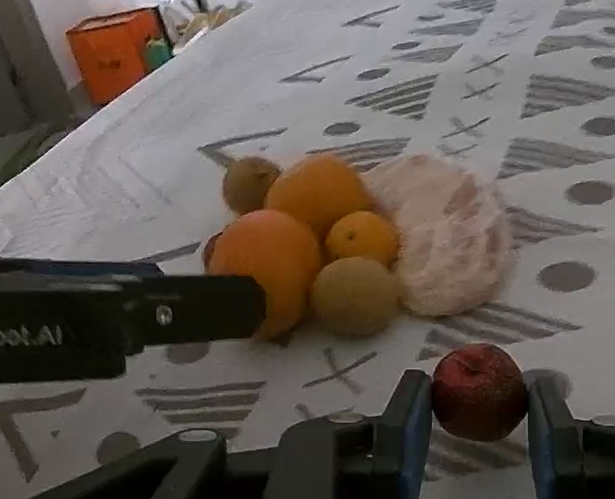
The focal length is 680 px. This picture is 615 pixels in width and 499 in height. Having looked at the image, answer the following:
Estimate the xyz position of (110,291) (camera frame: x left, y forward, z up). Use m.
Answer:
(0.044, 0.148, -0.009)

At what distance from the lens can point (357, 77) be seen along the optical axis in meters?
0.368

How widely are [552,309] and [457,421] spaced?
0.089 metres

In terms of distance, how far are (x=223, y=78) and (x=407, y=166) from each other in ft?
0.709

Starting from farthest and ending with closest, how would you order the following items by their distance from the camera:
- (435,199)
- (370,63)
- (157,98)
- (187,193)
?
(157,98)
(370,63)
(187,193)
(435,199)

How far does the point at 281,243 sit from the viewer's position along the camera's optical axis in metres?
0.224

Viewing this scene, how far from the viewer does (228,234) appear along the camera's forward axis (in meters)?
0.235

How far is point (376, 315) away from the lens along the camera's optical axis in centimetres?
21.6

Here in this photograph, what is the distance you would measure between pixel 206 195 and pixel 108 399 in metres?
0.121

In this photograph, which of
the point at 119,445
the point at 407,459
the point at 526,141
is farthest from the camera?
the point at 526,141

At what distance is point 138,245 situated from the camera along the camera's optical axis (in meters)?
0.314

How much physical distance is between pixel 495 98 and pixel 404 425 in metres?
0.242

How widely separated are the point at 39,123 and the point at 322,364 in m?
2.948

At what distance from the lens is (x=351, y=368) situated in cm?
21.5

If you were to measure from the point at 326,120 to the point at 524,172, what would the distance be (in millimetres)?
118

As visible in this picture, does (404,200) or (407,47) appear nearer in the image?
(404,200)

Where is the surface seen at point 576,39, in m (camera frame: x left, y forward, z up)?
(-0.140, 0.334, 0.113)

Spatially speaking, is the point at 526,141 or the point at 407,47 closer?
the point at 526,141

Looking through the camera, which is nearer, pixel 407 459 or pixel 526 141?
pixel 407 459

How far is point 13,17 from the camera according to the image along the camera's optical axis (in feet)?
8.324

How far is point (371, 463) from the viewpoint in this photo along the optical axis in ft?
0.315

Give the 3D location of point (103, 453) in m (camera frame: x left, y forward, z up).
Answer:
(0.072, 0.219, -0.067)

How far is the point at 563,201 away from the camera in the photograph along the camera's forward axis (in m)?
0.244
